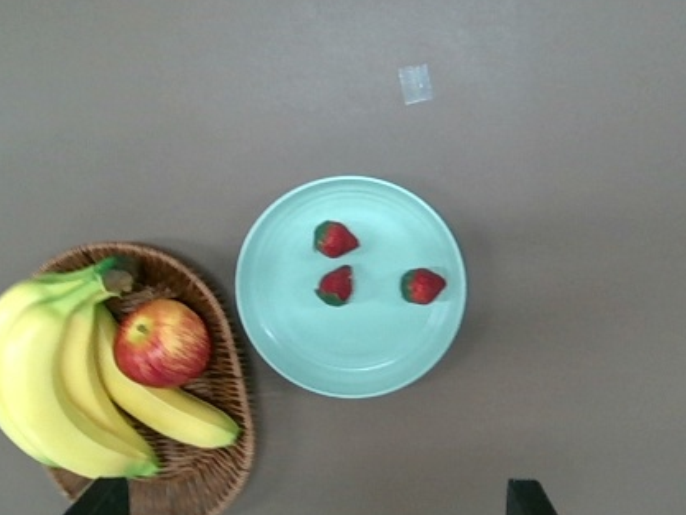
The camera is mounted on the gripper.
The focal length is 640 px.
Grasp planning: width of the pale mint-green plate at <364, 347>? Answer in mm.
196 mm

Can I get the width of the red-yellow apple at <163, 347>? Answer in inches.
3.0 in

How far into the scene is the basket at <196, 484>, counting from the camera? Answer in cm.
60.3 cm

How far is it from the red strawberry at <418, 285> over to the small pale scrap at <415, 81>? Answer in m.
0.172 m

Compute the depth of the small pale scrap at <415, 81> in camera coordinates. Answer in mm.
538 mm

